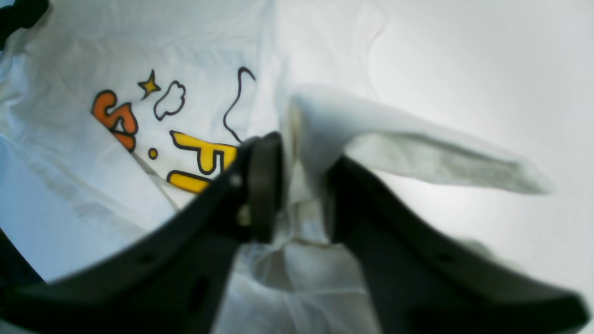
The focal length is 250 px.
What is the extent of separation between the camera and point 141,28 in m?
0.253

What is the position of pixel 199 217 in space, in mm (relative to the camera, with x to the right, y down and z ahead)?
(-27, 14, 71)

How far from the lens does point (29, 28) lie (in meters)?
0.320

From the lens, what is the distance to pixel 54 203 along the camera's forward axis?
0.290m

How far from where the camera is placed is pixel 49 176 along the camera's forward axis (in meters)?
0.285

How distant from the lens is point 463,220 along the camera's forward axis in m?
0.159

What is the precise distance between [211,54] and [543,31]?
23.7 cm

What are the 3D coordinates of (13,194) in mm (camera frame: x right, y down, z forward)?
(-373, 35, 327)

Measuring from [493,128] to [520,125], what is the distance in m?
0.014

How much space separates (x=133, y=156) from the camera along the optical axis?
0.251m

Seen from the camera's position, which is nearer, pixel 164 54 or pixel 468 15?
pixel 468 15

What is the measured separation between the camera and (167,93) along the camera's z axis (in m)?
0.240

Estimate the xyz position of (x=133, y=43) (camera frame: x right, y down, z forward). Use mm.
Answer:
(-166, -125, 256)

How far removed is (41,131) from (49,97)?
0.136 feet

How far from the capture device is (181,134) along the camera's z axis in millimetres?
234

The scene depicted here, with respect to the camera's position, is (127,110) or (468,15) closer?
(468,15)

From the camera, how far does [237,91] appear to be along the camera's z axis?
21.6 cm

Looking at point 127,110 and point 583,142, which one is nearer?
point 583,142

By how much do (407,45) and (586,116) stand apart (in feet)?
0.363

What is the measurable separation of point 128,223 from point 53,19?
0.913 feet

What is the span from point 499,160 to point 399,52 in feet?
0.307
